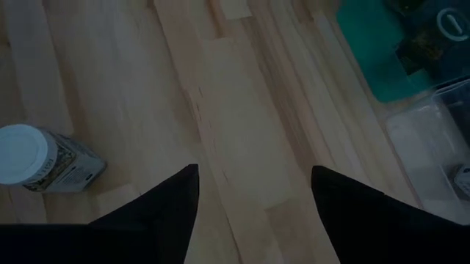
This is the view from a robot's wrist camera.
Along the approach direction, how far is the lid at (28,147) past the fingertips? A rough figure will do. 0.06 m
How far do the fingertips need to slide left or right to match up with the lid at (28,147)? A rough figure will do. 0.16 m left
